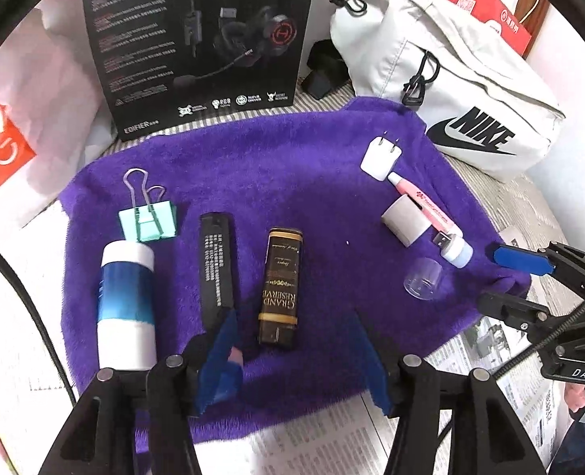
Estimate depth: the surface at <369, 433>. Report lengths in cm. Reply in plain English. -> Depth: 11.7 centimeters.
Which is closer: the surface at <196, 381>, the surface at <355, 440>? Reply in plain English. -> I'd say the surface at <196, 381>.
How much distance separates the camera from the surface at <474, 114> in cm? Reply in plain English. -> The surface at <474, 114> sits about 19.6 centimeters away.
